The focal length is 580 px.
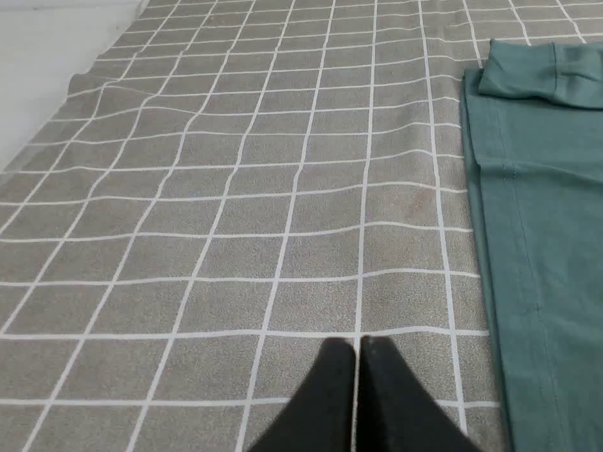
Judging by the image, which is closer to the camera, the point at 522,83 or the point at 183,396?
the point at 183,396

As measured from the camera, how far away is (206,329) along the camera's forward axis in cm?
29.3

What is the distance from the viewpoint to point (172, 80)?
526 mm

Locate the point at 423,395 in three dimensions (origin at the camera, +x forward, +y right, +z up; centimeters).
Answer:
(9.0, 1.9, -2.7)

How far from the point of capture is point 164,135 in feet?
1.48

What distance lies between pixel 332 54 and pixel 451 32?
115mm

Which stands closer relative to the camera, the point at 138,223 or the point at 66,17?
the point at 138,223

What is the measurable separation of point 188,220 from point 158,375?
116 millimetres

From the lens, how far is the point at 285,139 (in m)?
0.43

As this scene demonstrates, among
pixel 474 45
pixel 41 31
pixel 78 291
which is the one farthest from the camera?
pixel 41 31

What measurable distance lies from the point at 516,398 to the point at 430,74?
307 millimetres

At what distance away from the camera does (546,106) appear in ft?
1.34

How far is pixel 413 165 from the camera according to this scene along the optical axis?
37.2 cm

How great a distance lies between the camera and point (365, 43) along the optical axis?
0.54 meters

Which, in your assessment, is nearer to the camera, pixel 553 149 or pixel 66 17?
pixel 553 149

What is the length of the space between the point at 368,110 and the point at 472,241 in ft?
0.54

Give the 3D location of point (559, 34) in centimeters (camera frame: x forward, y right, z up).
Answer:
(51.0, 23.1, 17.3)

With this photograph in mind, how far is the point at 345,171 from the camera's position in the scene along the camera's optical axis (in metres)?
0.38

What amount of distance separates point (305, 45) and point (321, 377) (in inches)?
19.52

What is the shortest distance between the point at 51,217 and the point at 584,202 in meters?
0.33

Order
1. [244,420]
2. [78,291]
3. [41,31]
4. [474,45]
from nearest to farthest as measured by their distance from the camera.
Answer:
[244,420], [78,291], [474,45], [41,31]

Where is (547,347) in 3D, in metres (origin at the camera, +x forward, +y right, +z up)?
(0.252, 0.110, -0.054)

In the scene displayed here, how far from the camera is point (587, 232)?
1.002 feet
